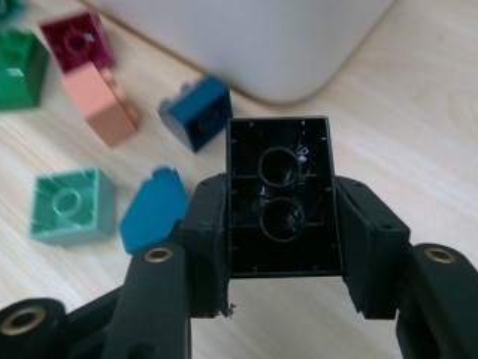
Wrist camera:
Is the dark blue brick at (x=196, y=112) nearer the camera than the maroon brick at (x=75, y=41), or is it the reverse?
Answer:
the dark blue brick
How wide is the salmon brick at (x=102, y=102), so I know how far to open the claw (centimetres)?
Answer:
2.3 cm
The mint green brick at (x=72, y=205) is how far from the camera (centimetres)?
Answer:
16.2 cm
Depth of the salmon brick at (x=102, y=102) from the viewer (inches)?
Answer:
6.5 in
